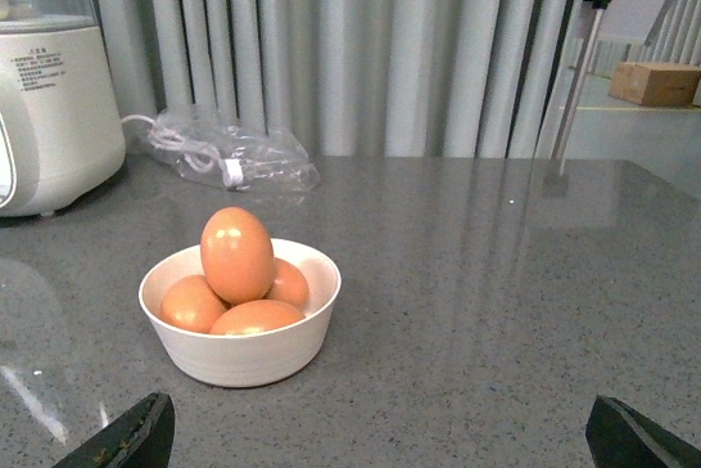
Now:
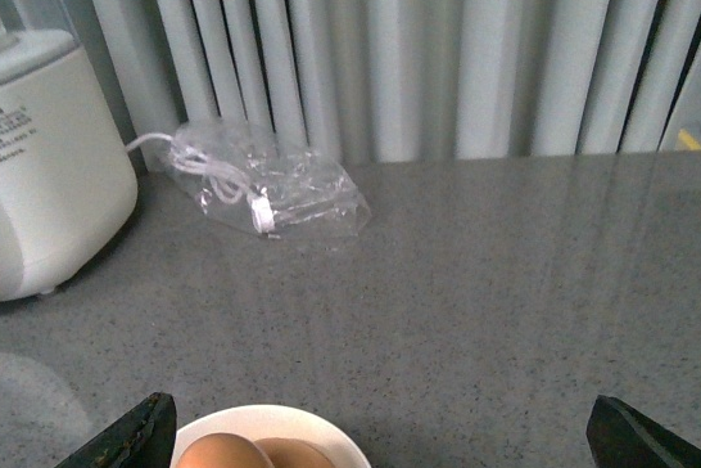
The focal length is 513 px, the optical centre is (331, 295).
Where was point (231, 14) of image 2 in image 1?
[214, 24]
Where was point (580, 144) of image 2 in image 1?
[478, 152]
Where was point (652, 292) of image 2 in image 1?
[522, 225]
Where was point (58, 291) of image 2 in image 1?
[55, 215]
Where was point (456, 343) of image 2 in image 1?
[385, 246]
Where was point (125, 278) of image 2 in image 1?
[115, 210]
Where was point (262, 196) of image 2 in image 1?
[232, 158]
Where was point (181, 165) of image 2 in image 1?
[159, 143]
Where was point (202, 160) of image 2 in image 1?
[178, 139]
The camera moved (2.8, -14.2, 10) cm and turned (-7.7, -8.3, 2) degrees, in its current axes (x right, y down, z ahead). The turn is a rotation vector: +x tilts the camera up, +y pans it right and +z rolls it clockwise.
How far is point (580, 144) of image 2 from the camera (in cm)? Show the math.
Same point in image 1: (478, 152)
Lens distortion: small
With the camera's turn undone = (478, 152) rotated by (7.7, 8.3, -2) degrees = (566, 57)
Parallax in y = 57 - 144 = -87 px
Pixels from centre = 57 - 295 = -238 px
Depth = (focal length * move down - pixels from centre * move ahead) / parallax = (513 * (-14.2) - (-238) * 10) / (-87) = (-7284.6 - (-2380)) / (-87) = -4904.6 / (-87) = 56.4 cm
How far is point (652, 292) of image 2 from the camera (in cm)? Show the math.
Same point in image 1: (522, 225)
Lens distortion: small
With the camera's turn undone = (522, 225) rotated by (7.7, 8.3, -2) degrees = (616, 137)
Parallax in y = 137 - 292 = -155 px
Pixels from centre = 137 - 295 = -158 px
Depth = (focal length * move down - pixels from centre * move ahead) / parallax = (513 * (-14.2) - (-158) * 10) / (-155) = (-7284.6 - (-1580)) / (-155) = -5704.6 / (-155) = 36.8 cm
